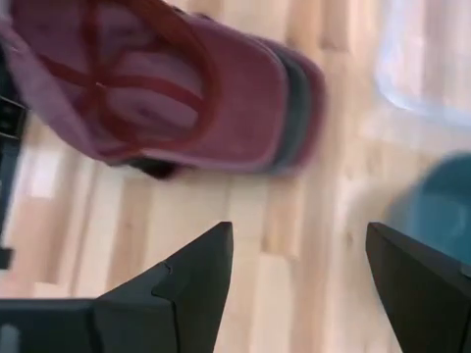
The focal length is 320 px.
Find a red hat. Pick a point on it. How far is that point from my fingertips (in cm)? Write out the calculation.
Where the fingertips would meet: at (300, 232), depth: about 10.9 cm
Red hat: at (151, 93), depth: about 34.5 cm
Forward = object depth - fingertip depth = 34.5 - 10.9 = 23.6 cm
Right of the fingertips: about -13.9 cm
Down from the fingertips: about -11.0 cm
Distance = sqrt(forward^2 + right^2 + down^2) = sqrt(23.6^2 + (-13.9)^2 + (-11.0)^2) = 29.5 cm
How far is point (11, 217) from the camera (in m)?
0.390
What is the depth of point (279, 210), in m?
0.378
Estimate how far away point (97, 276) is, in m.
0.375
